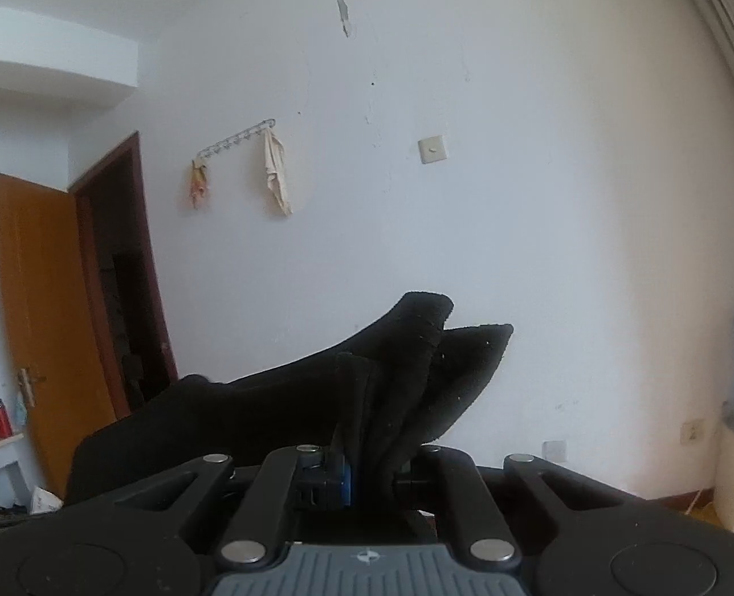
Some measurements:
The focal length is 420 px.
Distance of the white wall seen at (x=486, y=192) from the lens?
1.26 metres.
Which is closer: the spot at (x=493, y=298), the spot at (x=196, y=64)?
The spot at (x=493, y=298).
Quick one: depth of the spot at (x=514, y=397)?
1.32 metres.
